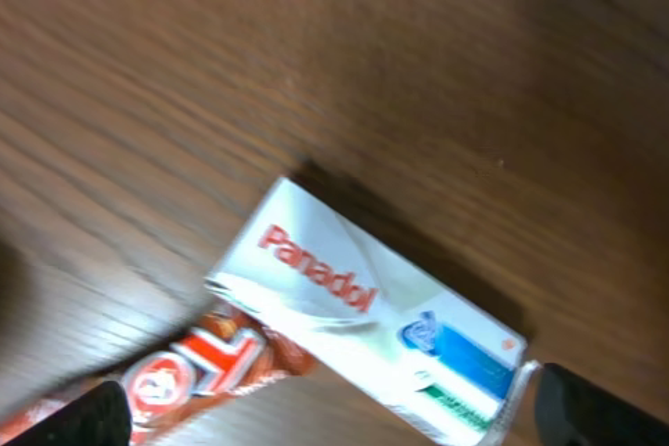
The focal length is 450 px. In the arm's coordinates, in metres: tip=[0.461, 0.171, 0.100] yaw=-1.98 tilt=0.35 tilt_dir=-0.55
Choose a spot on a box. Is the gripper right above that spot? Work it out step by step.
Box: at (306, 272)
Spot straight below the gripper: (309, 325)
Error right in the picture ≈ -0.001 m
Error up in the picture ≈ 0.019 m
Picture right, in the arm's axes = (cos(yaw), sin(yaw)) = (cos(-1.98), sin(-1.98)) = (-0.398, -0.917)
Picture up, in the arm's axes = (-sin(yaw), cos(yaw)) = (0.917, -0.398)
Move = error right × picture right + error up × picture up = -0.001 × (-0.398, -0.917) + 0.019 × (0.917, -0.398) = (0.018, -0.007) m
New position = tip + move = (0.461, 0.171) + (0.018, -0.007) = (0.479, 0.164) m
Distance to move = √(0.018² + (-0.007)²) = 0.019 m
Lined up (within 0.02 m)? 0.019 < 0.02, so yes
